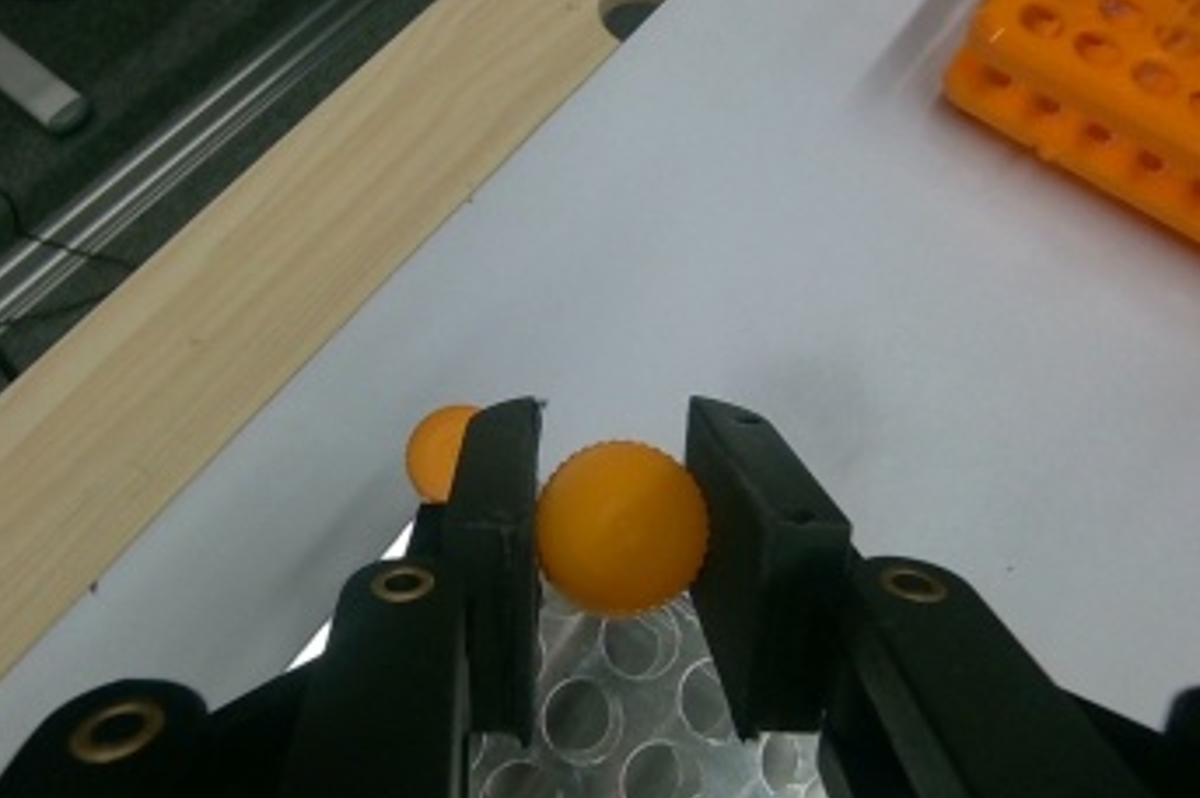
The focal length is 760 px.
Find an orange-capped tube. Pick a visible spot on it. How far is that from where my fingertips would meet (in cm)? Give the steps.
Where the fingertips would meet: at (607, 463), depth ~ 11.4 cm
Orange-capped tube: at (617, 526), depth ~ 8.4 cm
Forward = object depth - fingertip depth = 8.4 - 11.4 = -3.0 cm
Right of the fingertips ~ -0.1 cm
Down from the fingertips ~ 0.5 cm
Total distance = sqrt(forward**2 + right**2 + down**2) = sqrt((-3.0)**2 + (-0.1)**2 + 0.5**2) = 3.0 cm
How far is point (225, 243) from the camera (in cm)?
32.7
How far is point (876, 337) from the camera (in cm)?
29.3
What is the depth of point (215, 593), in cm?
26.0
